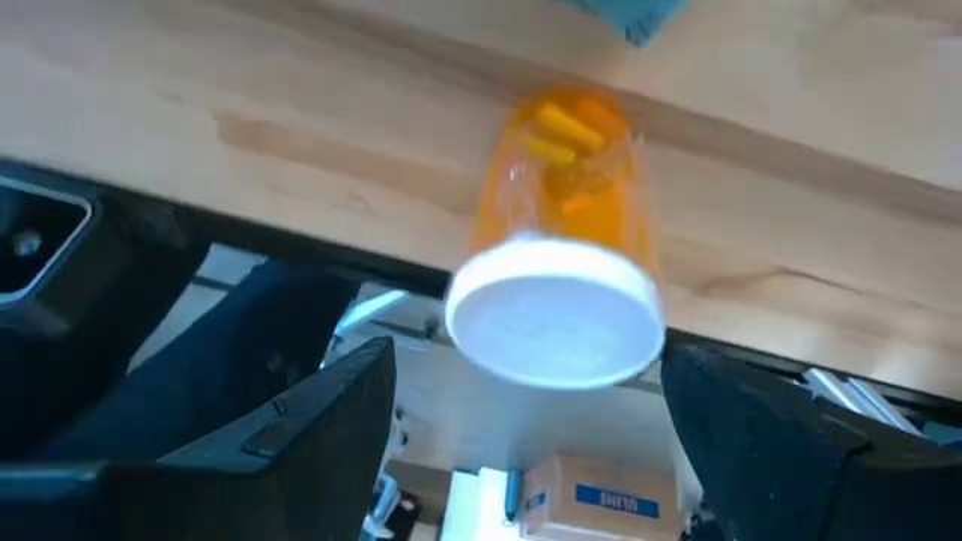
lateral offset of the white cap at 556,316 from the gripper fingers (inches)? Positive means right.
Answer:
+0.1
Tell me the distance between the camera and the white cap at 556,316. In inches, please.
Answer:
3.8
